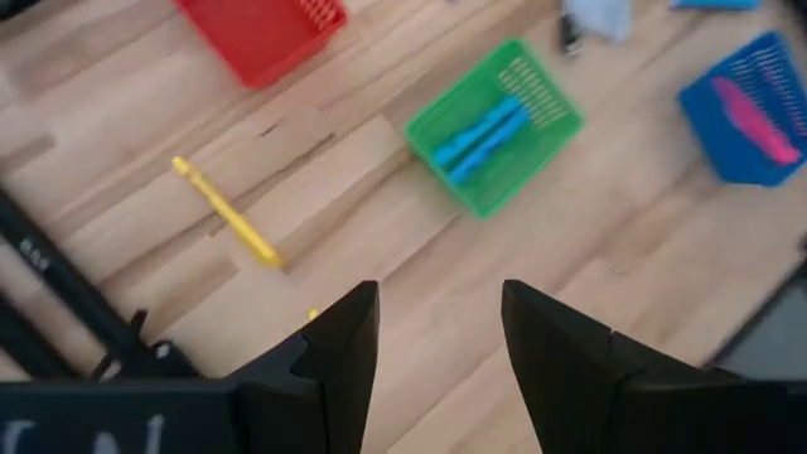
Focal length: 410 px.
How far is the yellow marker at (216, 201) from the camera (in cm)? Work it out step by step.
Physical span ≈ 13.9 cm
Edge pixels: (175, 157), (279, 267)
Span in pixels = √((279 - 175)² + (267 - 157)²) = 151 px
Distance = focal length · physical span / span in pixels = 410 · 13.9 / 151 = 37.7 cm
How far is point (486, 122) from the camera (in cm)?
42.7
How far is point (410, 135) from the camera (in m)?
0.370
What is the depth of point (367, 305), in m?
0.087
